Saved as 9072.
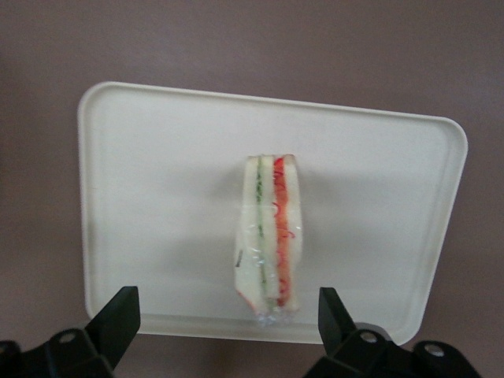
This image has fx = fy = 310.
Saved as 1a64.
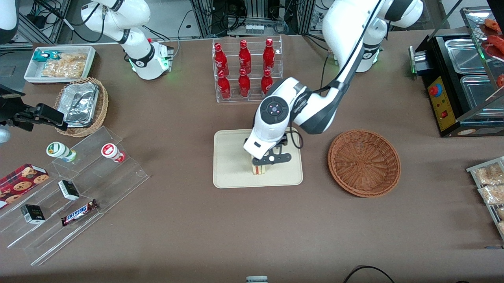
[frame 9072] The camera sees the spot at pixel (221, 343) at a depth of 360 millimetres.
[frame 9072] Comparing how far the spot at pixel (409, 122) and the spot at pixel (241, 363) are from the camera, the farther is the spot at pixel (241, 363).
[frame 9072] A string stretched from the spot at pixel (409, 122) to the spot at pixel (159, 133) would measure 247 millimetres.
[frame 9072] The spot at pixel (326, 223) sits 327 millimetres from the camera.
